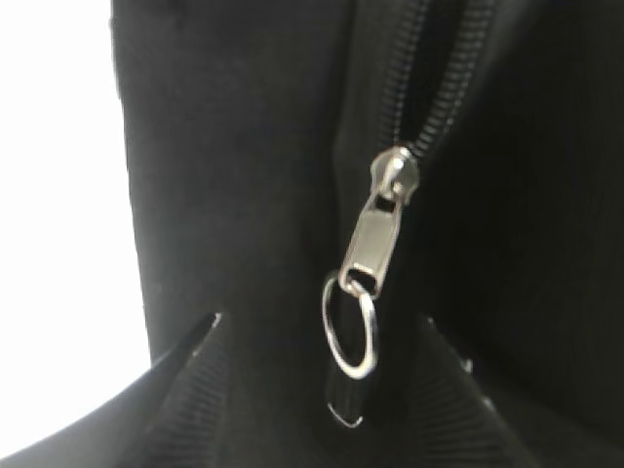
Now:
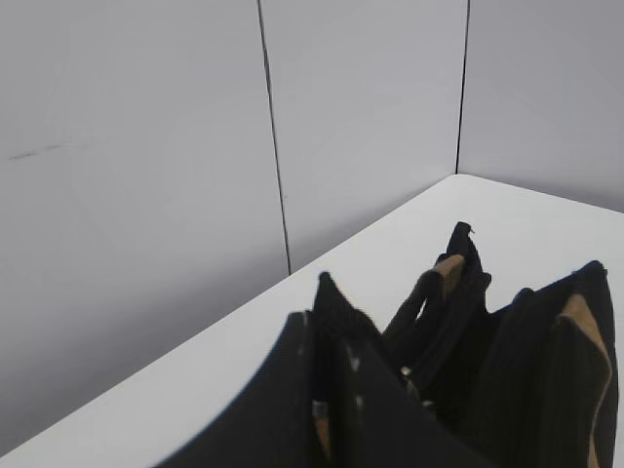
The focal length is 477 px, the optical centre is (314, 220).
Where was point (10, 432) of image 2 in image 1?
out of view
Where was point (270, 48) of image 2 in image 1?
out of view
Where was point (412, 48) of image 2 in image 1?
out of view
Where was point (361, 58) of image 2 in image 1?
out of view
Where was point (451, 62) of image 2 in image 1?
out of view
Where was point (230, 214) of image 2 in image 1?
out of view
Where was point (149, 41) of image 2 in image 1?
out of view
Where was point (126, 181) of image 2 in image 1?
out of view
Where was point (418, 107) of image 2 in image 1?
out of view
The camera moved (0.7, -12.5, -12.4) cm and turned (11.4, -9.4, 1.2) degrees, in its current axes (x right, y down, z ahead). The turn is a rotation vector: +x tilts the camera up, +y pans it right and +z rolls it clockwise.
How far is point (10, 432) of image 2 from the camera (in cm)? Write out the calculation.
In image 1: out of view, so can't triangulate
Estimated depth ≈ 47.4 cm
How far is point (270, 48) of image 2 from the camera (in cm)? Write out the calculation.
In image 1: out of view, so can't triangulate
Estimated depth ≈ 54.3 cm
